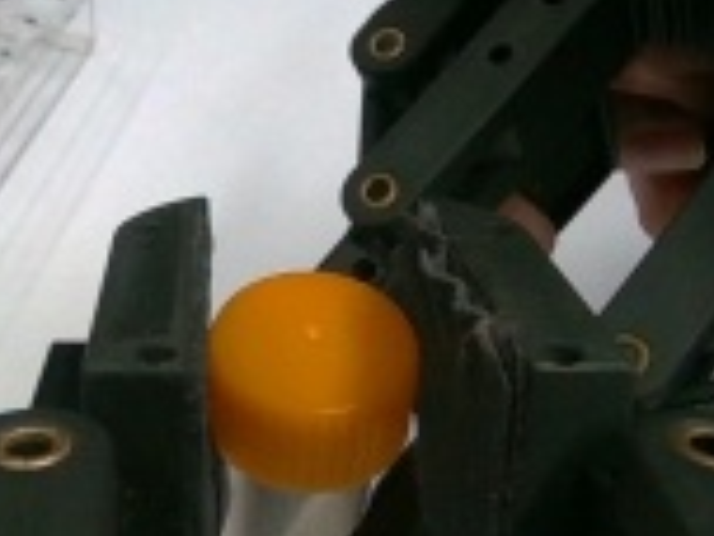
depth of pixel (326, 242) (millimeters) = 352
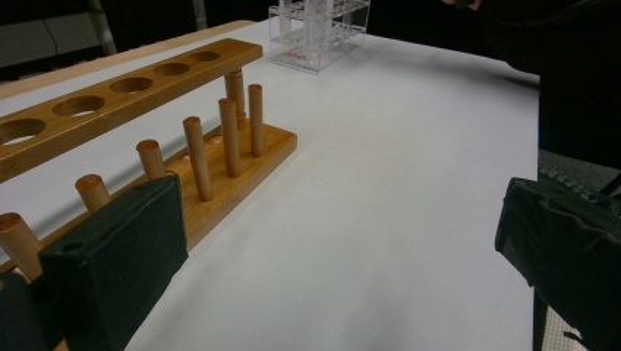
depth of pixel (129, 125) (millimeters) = 307
